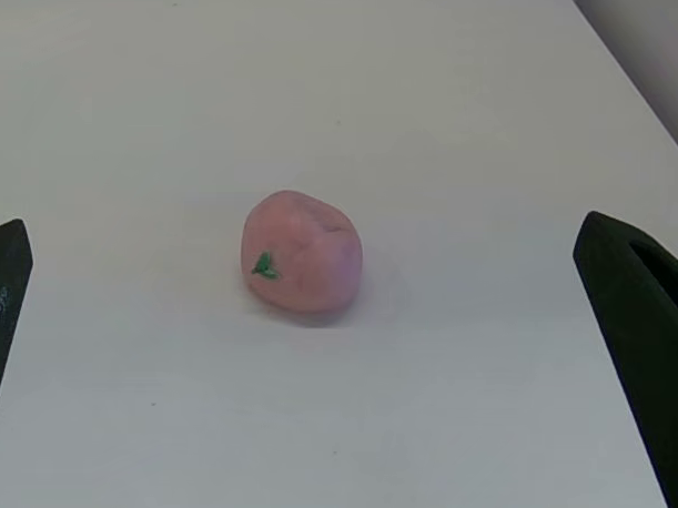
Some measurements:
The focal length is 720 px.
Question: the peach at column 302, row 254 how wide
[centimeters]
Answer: 5.6 centimeters

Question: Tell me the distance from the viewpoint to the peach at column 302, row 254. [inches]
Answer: 12.4 inches

